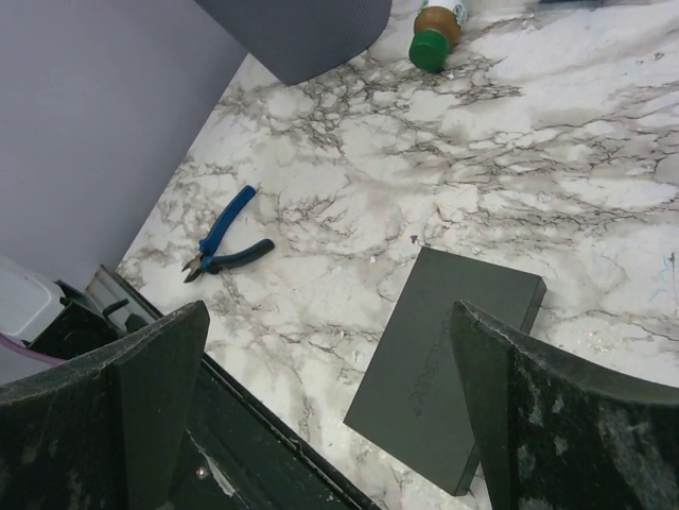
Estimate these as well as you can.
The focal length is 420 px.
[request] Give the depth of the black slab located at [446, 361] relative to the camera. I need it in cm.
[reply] That's 30.2cm.
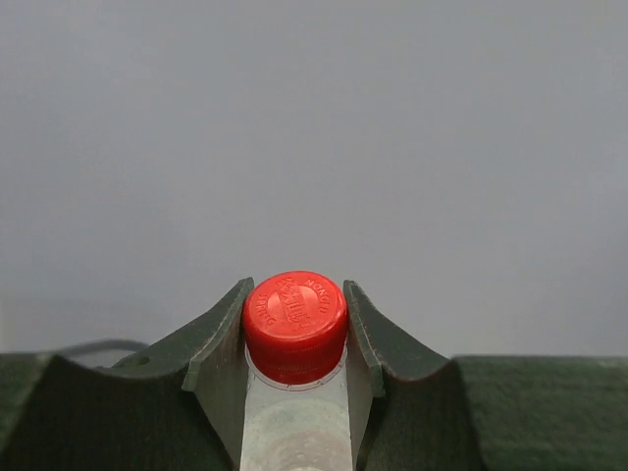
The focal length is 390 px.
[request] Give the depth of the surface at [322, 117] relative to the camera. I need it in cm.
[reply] That's 54.9cm.
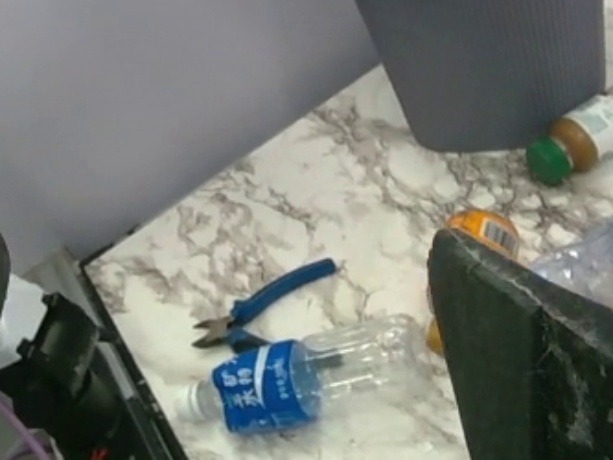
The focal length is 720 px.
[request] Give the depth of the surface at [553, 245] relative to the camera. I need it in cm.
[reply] That's 64.7cm.
